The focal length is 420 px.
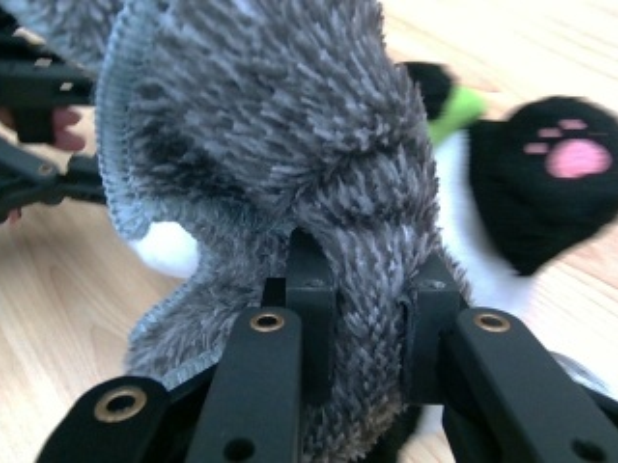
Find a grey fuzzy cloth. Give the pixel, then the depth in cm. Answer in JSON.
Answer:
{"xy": [298, 145], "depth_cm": 7.6}

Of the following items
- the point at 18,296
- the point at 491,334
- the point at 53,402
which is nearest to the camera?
the point at 491,334

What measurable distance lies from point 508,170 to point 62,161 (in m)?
0.32

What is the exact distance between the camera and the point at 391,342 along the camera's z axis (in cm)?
8.1

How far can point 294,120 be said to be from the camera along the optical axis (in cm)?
7.5

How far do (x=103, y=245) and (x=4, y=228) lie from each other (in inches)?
3.49

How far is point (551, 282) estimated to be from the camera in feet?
0.70

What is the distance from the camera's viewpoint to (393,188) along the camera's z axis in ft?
0.27

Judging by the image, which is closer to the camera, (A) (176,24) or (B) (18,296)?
(A) (176,24)

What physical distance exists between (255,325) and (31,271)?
0.28 m

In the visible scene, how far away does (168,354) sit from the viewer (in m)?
0.10

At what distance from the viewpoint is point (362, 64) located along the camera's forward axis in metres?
0.07

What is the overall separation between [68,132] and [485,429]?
10.47 inches

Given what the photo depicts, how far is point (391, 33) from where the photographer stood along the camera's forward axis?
30.8 centimetres

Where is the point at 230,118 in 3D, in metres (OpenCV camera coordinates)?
(-0.014, -0.021, 0.077)

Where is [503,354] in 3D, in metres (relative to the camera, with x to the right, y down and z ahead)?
(0.030, 0.019, 0.063)

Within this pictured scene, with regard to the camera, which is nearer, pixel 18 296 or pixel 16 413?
pixel 16 413

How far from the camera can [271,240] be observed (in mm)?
103
